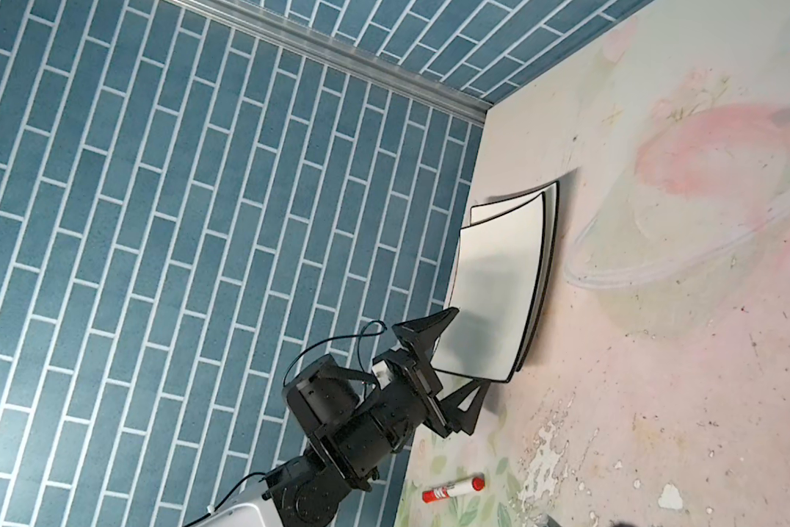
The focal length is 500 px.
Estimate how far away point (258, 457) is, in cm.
82.3
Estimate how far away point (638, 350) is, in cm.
44.6
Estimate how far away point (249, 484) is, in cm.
52.7
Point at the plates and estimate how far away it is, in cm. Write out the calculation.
Position in the image: (495, 281)
Edge pixels: (477, 379), (518, 194)
Apparent span = sqrt((518 - 477)^2 + (379 - 194)^2) = 189 px
True span: about 24.1 cm
Depth = focal length * true span / apparent span = 500 * 24.1 / 189 = 63.8 cm
